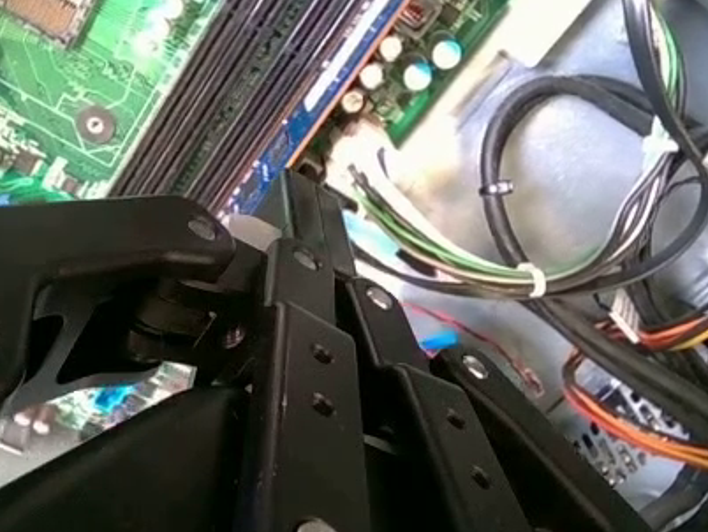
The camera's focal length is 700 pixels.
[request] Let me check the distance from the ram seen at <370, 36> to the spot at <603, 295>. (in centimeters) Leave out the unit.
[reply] 11.1
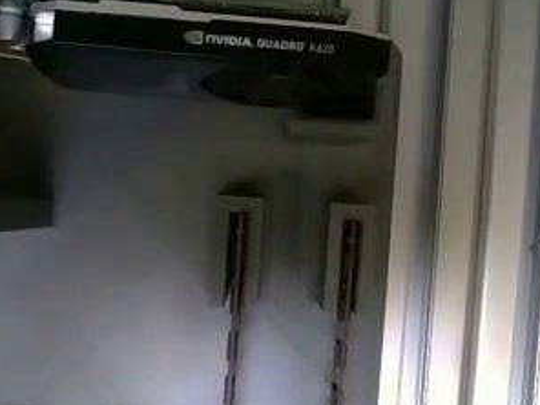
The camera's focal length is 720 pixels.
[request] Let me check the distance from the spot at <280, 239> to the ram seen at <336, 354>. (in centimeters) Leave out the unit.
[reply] 4.4
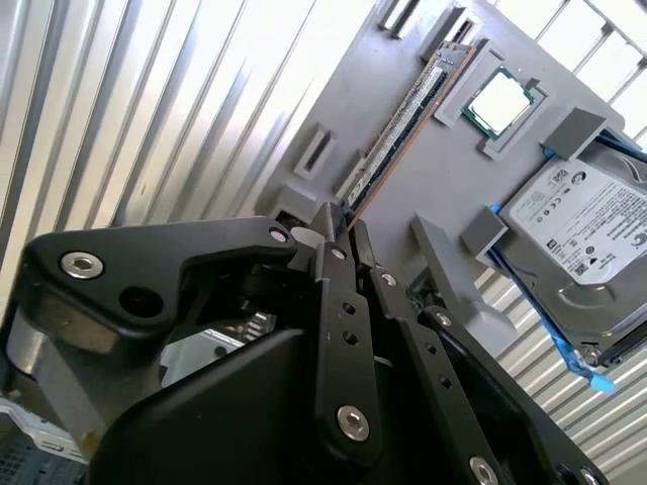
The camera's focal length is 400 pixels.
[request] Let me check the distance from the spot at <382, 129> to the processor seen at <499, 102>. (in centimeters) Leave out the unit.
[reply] 8.2
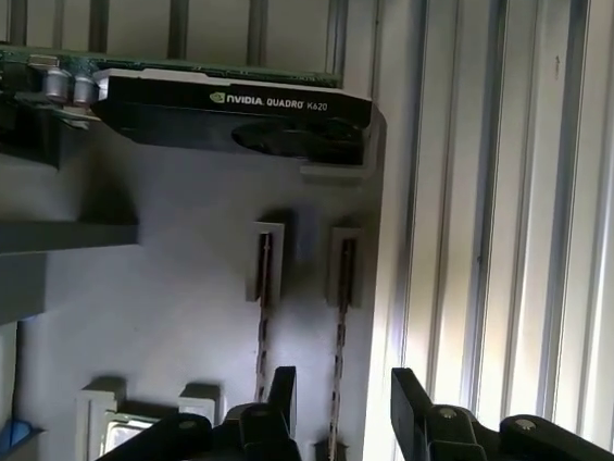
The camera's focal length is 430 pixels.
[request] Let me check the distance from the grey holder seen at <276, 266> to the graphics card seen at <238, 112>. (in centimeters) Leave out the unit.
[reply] 7.8
